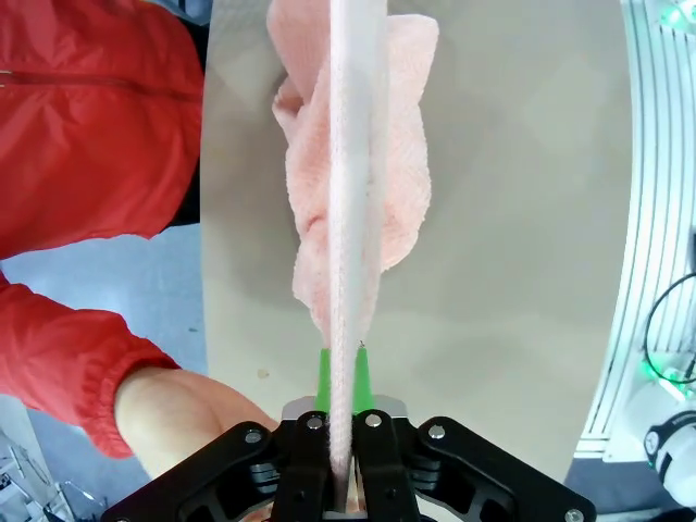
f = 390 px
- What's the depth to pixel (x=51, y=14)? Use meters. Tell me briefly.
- The camera is separated from pixel (x=51, y=14) by 0.277 m.
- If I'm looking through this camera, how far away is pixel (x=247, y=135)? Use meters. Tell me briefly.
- The depth of pixel (x=247, y=135) is 0.521 m.
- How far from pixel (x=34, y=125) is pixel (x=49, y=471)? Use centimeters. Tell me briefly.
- The distance separating pixel (x=49, y=471) and pixel (x=34, y=125) is roughly 389.4 cm.
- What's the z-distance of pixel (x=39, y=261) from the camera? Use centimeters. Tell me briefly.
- The distance between the lens and pixel (x=39, y=261) is 195.6 cm.
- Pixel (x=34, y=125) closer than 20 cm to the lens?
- No.
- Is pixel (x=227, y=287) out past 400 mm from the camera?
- Yes.
